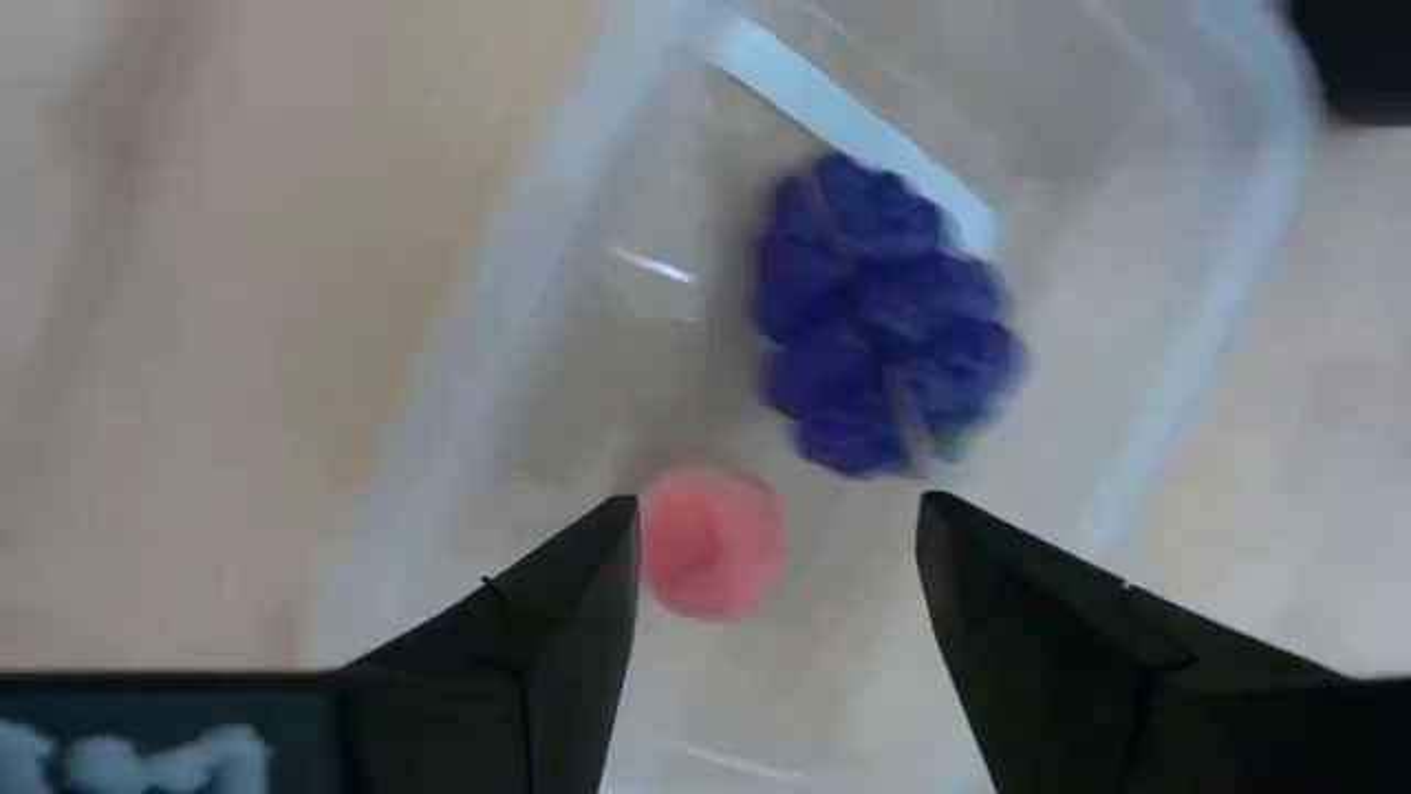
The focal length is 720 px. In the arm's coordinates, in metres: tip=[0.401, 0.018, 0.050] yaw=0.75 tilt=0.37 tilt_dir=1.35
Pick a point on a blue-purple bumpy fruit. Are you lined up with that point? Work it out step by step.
Blue-purple bumpy fruit: at (887, 314)
Spot straight below the gripper: (678, 445)
Error right in the picture: about 0.027 m
Error up in the picture: about 0.030 m
Picture right, in the arm's axes = (cos(yaw), sin(yaw)) = (cos(0.75), sin(0.75)) = (0.732, 0.682)
Picture up, in the arm's axes = (-sin(yaw), cos(yaw)) = (-0.682, 0.732)
Move = error right * picture right + error up * picture up = 0.027 * (0.732, 0.682) + 0.030 * (-0.682, 0.732) = (-0.001, 0.040) m
Goal = tip + move = (0.401, 0.018) + (-0.001, 0.040) = (0.400, 0.058) m
Length of the move = sqrt((-0.001)^2 + 0.040^2) = 0.040 m
Lined up (within 0.02 m)? 0.040 >= 0.02, so no
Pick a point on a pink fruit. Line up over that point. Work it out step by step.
Pink fruit: at (711, 543)
Spot straight below the gripper: (678, 445)
Error right in the picture: about 0.005 m
Error up in the picture: about -0.021 m
Picture right, in the arm's axes = (cos(yaw), sin(yaw)) = (cos(0.75), sin(0.75)) = (0.732, 0.682)
Picture up, in the arm's axes = (-sin(yaw), cos(yaw)) = (-0.682, 0.732)
Move = error right * picture right + error up * picture up = 0.005 * (0.732, 0.682) + (-0.021) * (-0.682, 0.732) = (0.018, -0.012) m
Goal = tip + move = (0.401, 0.018) + (0.018, -0.012) = (0.419, 0.006) m
Length of the move = sqrt(0.018^2 + (-0.012)^2) = 0.022 m
Lined up already (within 0.02 m)? 0.022 >= 0.02, so no
